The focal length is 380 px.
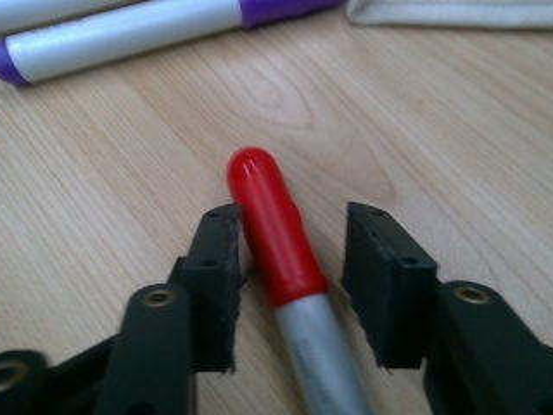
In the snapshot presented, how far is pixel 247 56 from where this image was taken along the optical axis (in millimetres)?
145

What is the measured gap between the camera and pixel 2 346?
4.19 inches

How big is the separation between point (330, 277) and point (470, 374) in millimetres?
46

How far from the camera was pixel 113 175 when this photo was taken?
4.98 inches

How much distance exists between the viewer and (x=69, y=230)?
119 mm

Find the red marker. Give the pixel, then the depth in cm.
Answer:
[270,222], 9.1 cm

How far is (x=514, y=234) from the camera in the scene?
12.0 centimetres

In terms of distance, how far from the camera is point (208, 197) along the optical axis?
0.407 ft

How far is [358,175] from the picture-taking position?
127mm

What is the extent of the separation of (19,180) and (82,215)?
27 mm

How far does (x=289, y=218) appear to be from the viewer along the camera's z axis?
9.2 cm

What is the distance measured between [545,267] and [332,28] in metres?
0.112

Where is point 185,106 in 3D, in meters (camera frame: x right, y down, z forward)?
(-0.034, -0.037, 0.137)

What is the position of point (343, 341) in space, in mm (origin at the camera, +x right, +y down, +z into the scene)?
(14, 29, 82)

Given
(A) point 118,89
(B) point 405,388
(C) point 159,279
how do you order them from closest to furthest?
(B) point 405,388 → (C) point 159,279 → (A) point 118,89

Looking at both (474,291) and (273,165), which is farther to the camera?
(273,165)

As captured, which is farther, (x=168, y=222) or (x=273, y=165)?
(x=168, y=222)
